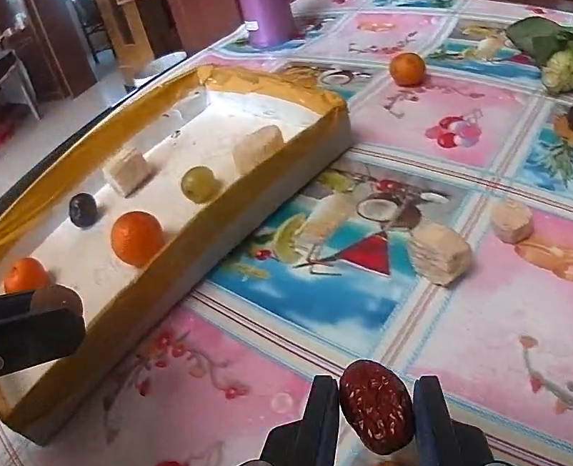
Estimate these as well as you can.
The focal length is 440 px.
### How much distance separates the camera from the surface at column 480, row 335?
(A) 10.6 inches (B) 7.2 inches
(B)

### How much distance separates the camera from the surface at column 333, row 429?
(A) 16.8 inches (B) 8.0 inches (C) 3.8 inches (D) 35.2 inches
(C)

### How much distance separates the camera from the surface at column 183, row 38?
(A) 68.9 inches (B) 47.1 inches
(A)

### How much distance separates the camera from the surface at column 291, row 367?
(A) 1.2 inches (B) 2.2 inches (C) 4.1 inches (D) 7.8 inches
(D)

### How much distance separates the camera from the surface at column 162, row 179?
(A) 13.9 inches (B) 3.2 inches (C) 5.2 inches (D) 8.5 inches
(A)

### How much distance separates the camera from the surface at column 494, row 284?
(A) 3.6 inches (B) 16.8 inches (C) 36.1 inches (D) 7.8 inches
(D)

